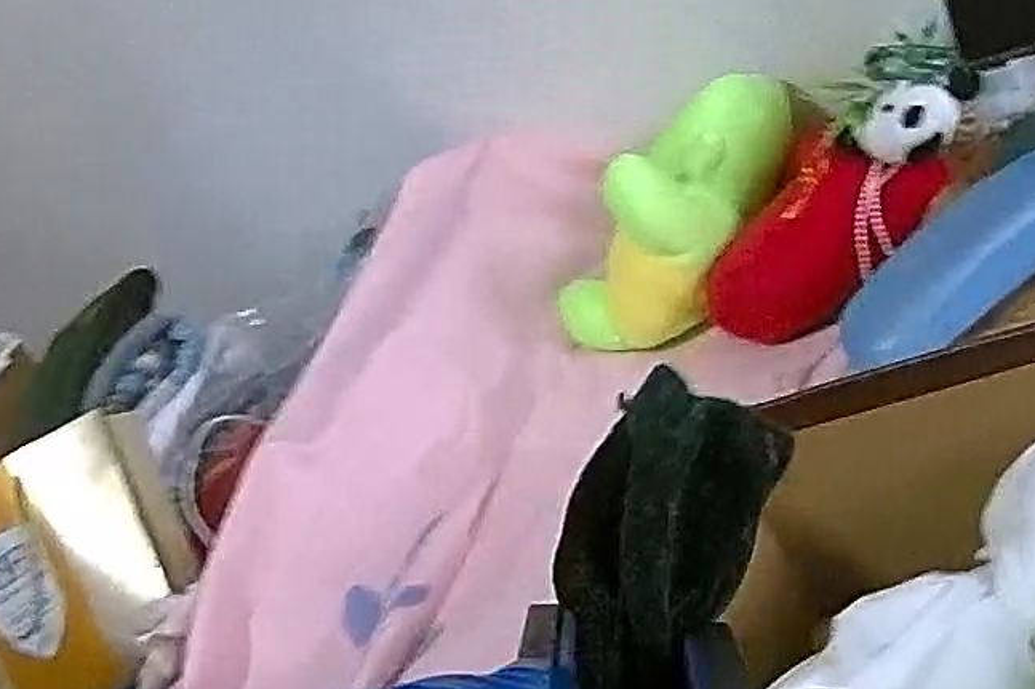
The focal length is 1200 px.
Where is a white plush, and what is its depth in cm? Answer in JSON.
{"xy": [967, 606], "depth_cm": 28.9}
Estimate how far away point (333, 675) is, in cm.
61.6
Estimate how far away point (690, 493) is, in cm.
15.2
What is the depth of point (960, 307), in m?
0.480
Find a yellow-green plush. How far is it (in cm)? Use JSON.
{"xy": [680, 221], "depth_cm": 61.8}
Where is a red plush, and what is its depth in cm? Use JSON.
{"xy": [807, 237], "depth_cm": 59.0}
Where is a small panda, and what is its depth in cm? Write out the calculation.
Pixel: (911, 107)
Edges: (855, 142), (973, 97)
Size in pixels = √((973 − 855)² + (142 − 97)²) = 126 px
Physical size ≈ 6.4 cm
Depth = focal length × physical size / size in pixels = 1200 × 6.4 / 126 = 61.0 cm
